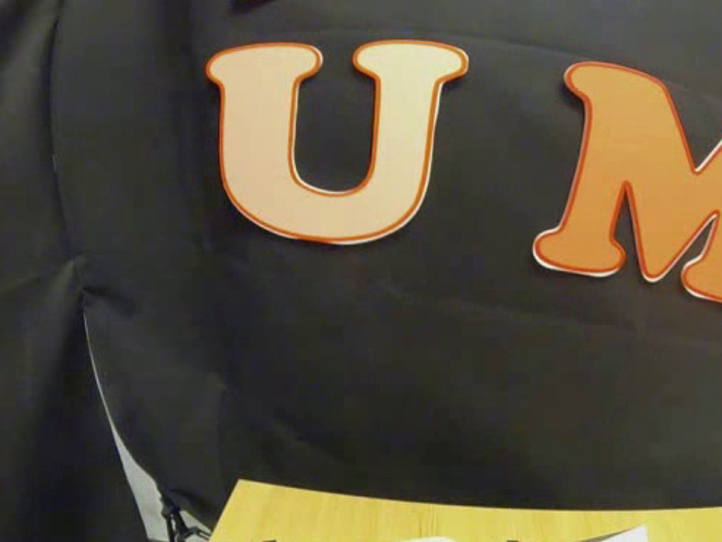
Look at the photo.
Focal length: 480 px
So how far away from us is the spot at pixel (560,210) in this picture? Answer in a sentence.
From where the picture was taken, the spot at pixel (560,210) is about 48.1 centimeters away.
The spot at pixel (327,539): less than 81 centimeters from camera? Answer yes or no.
Yes.
How far into the scene is the spot at pixel (107,533), counting from the camera? Answer in a sentence.
The picture puts the spot at pixel (107,533) at a depth of 74.1 centimeters.
Compare the spot at pixel (16,280) with the spot at pixel (662,223): which one is closer to the camera? Answer in a sentence.
In this photo, of the spot at pixel (16,280) and the spot at pixel (662,223), the one closer to the camera is the spot at pixel (662,223).
Quick one: depth of the spot at pixel (655,208)? Answer in a sentence.
Relative to the camera, the spot at pixel (655,208) sits at a depth of 45.2 centimeters.
Tell me the distance between the spot at pixel (327,539) and the spot at pixel (16,280). Answer in a sentence.
The actual distance between the spot at pixel (327,539) and the spot at pixel (16,280) is close to 59.9 centimeters.
